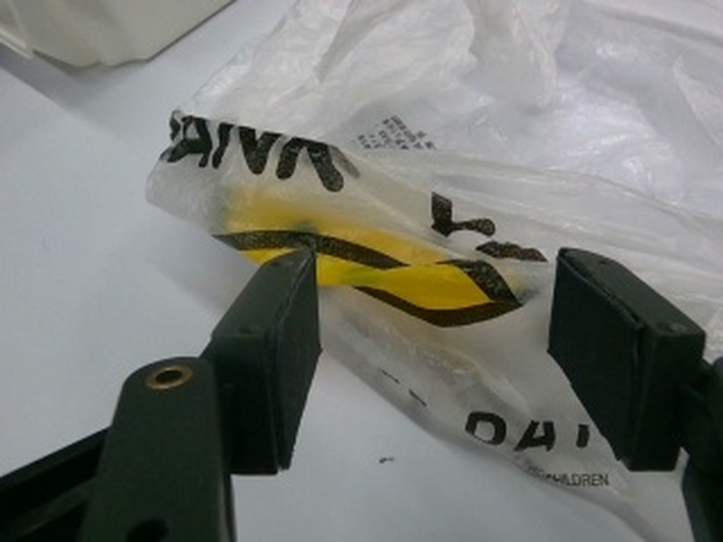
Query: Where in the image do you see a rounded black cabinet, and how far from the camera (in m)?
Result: I don't see the rounded black cabinet anywhere in the frame.
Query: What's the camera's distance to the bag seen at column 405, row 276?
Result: ~0.137 m
